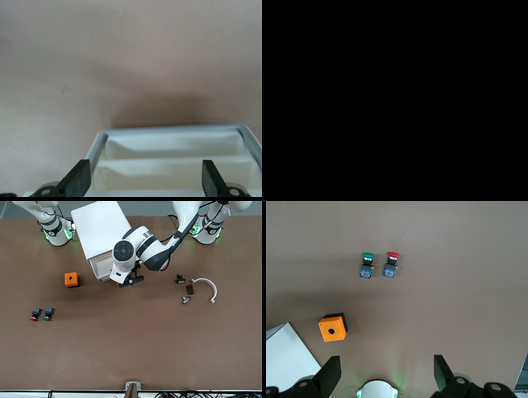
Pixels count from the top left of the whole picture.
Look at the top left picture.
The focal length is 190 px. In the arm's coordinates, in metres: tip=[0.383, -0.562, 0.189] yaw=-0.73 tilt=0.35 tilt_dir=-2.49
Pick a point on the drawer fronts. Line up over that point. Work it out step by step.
Drawer fronts: at (172, 173)
Where the gripper would land: (159, 87)
Offset right in the picture ~ 0.024 m
Offset up in the picture ~ -0.112 m
Picture right, in the arm's axes = (cos(yaw), sin(yaw)) = (cos(-0.73), sin(-0.73)) = (0.745, -0.667)
Picture up, in the arm's axes = (-sin(yaw), cos(yaw)) = (0.667, 0.745)
Move = offset right * picture right + offset up * picture up = 0.024 * (0.745, -0.667) + (-0.112) * (0.667, 0.745) = (-0.057, -0.099) m
New position = tip + move = (0.383, -0.562) + (-0.057, -0.099) = (0.326, -0.661) m
Length of the move = sqrt((-0.057)**2 + (-0.099)**2) = 0.114 m
Already lined up (within 0.02 m)? 0.114 >= 0.02, so no
